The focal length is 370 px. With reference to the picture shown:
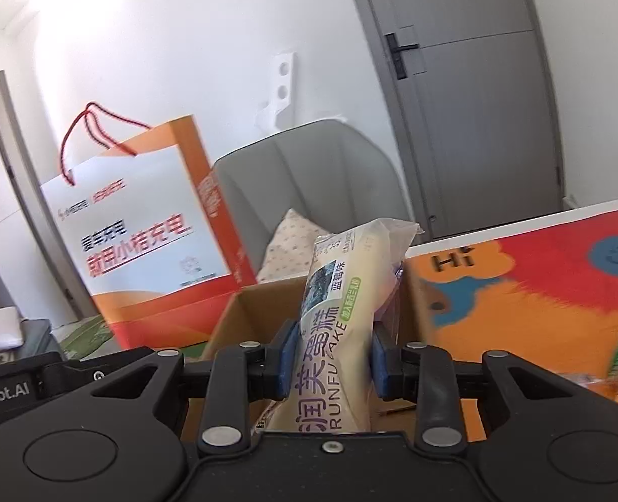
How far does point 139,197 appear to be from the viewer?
14.68 inches

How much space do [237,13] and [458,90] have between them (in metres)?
1.150

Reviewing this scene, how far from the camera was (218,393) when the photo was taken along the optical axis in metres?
0.073

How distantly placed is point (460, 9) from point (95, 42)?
2034 mm

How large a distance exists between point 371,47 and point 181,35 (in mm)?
992

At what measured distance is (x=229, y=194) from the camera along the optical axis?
0.834 metres

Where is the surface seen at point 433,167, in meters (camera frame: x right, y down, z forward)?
(0.612, -0.413, 1.749)

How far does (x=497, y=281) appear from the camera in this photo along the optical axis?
367 mm

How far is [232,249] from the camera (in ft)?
1.479

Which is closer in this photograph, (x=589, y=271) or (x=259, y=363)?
(x=259, y=363)

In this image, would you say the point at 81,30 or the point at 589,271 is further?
the point at 81,30

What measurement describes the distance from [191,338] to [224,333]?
19.5cm

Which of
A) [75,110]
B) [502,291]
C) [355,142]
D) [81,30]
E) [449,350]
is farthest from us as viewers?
[75,110]

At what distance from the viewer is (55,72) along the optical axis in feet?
6.096

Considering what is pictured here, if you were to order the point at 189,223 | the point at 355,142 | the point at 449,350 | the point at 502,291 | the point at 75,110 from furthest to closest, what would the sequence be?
the point at 75,110 → the point at 355,142 → the point at 189,223 → the point at 502,291 → the point at 449,350

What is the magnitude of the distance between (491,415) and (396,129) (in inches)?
70.10

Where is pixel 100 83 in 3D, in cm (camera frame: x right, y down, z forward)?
(-127.5, -98.8, 184.8)

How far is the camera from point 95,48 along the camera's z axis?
1.751 metres

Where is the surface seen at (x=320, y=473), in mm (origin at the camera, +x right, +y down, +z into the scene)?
(1, 34, 50)

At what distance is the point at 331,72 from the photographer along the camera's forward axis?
1630 mm

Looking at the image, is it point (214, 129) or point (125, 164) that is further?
point (214, 129)

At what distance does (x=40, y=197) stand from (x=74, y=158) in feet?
1.280

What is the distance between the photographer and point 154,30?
5.451ft
